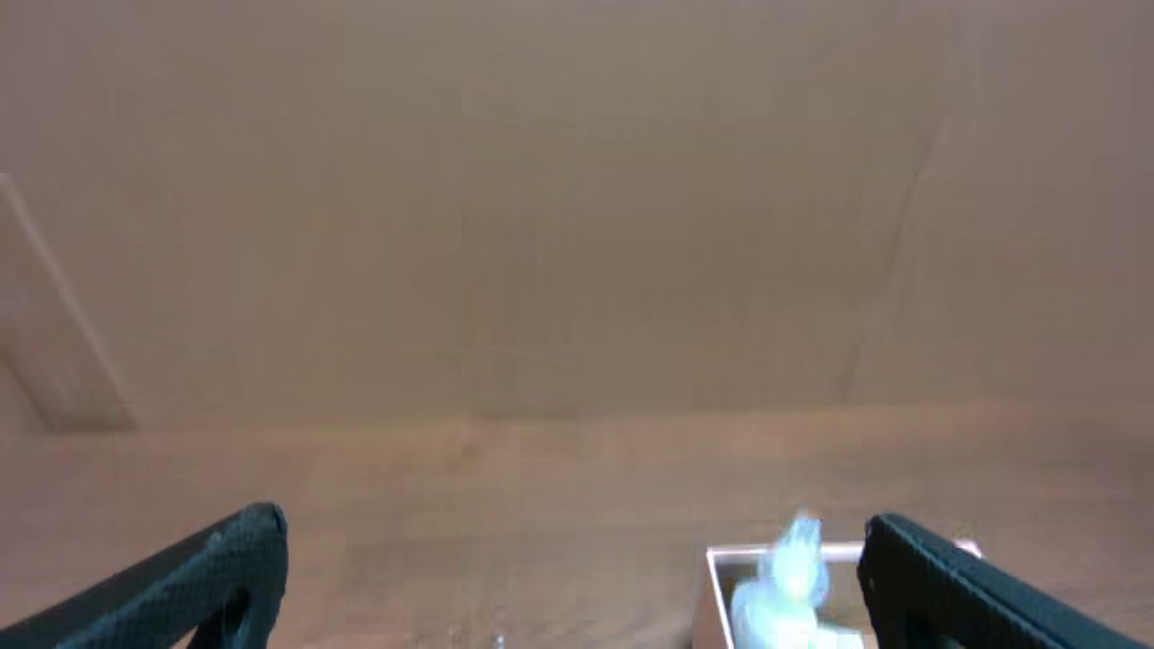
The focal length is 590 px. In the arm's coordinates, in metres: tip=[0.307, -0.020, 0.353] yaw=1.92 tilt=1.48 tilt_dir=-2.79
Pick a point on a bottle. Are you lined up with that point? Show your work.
Bottle: at (790, 586)
Where the gripper would land, going straight down: below the image
Offset right in the image ≈ 0.114 m
Offset up in the image ≈ 0.126 m
Image right, in the arm's axes = (cos(yaw), sin(yaw)) = (cos(1.92), sin(1.92)) = (-0.342, 0.940)
Image up, in the arm's axes = (-sin(yaw), cos(yaw)) = (-0.940, -0.342)
Move = offset right × image right + offset up × image up = 0.114 × (-0.342, 0.940) + 0.126 × (-0.940, -0.342) = (-0.157, 0.064) m
New position = tip + move = (0.307, -0.020) + (-0.157, 0.064) = (0.150, 0.044) m
Distance to move = √((-0.157)² + 0.064²) = 0.170 m
Lined up (within 0.02 m)? 0.170 ≥ 0.02, so no
